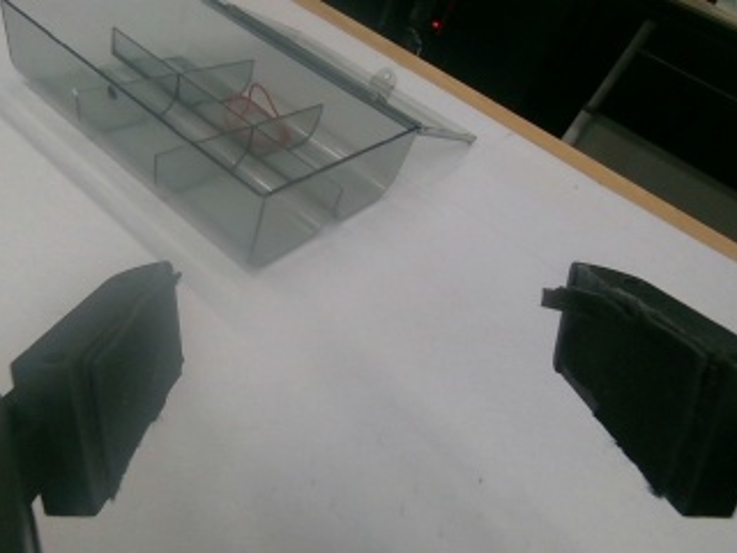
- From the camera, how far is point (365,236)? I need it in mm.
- The depth is 261 millimetres.
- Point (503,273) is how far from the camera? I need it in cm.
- Maybe 28.0 centimetres.
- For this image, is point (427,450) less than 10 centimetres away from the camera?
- Nope
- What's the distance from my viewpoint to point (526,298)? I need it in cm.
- Roughly 27.2 centimetres.
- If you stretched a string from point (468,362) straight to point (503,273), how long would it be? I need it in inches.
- That's roughly 2.9 inches.
